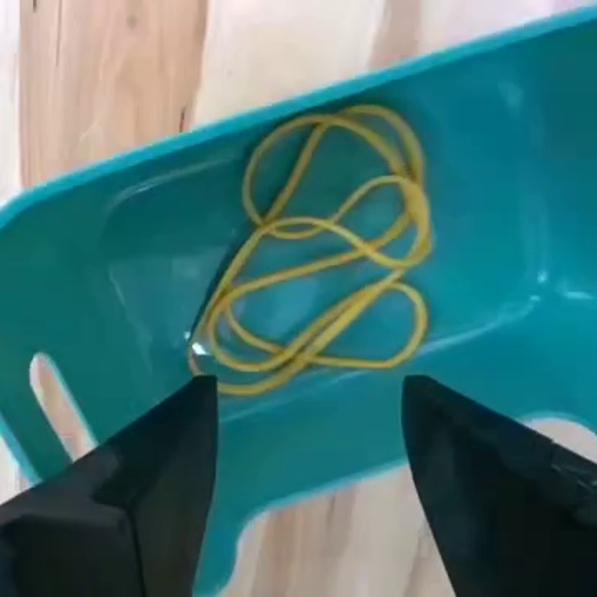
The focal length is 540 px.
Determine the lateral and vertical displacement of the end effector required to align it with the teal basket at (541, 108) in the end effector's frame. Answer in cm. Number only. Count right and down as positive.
(6.4, -5.6)

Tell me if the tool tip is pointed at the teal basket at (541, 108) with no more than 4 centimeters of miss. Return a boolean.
False

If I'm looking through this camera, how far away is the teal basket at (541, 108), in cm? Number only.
14.2

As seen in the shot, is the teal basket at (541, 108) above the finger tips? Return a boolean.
True

